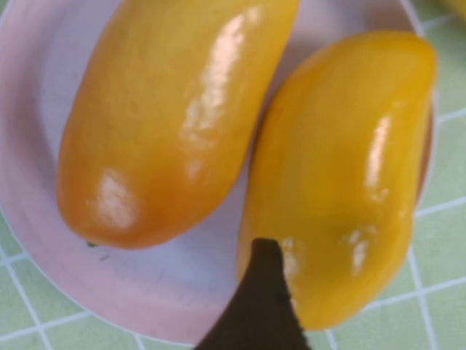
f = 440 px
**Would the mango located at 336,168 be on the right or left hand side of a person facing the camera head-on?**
left

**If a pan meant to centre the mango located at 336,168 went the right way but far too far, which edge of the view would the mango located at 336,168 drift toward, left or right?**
left

